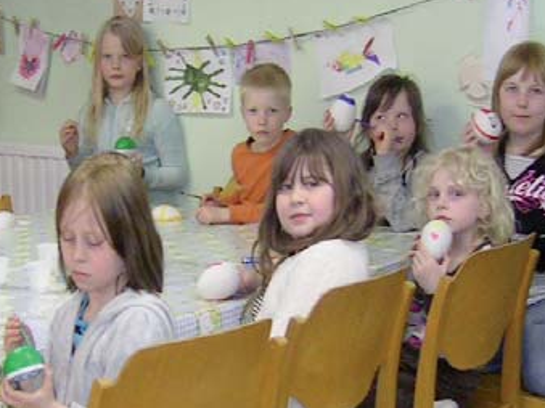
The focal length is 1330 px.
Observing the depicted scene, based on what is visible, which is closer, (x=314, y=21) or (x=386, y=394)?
(x=386, y=394)

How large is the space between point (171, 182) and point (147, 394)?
2131mm

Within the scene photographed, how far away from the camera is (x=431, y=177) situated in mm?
2774

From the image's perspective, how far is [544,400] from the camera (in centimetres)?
273

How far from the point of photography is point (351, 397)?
222 centimetres

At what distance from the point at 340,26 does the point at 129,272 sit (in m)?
1.79

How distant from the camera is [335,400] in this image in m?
2.18

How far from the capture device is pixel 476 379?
112 inches

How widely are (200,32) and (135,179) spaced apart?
6.47 ft

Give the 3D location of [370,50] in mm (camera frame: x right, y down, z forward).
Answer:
(256, -403, 3540)

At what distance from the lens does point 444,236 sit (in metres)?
2.60

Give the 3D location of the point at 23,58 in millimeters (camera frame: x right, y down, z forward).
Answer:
(-805, -472, 4271)

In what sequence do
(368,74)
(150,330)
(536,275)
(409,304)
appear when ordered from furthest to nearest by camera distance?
(368,74) → (536,275) → (409,304) → (150,330)

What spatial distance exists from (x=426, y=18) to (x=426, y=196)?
2.67ft

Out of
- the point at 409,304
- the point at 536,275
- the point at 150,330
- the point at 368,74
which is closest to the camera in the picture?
the point at 150,330

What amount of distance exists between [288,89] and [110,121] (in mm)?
621

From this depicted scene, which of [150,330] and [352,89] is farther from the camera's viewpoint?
[352,89]

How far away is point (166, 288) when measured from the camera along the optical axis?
8.06ft

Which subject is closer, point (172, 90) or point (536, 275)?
point (536, 275)

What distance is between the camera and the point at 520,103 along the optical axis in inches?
120

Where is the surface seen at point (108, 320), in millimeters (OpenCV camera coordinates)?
(-234, 167, 1895)

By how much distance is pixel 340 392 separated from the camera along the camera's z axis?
85.9 inches

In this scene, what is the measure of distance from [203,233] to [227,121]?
29.6 inches
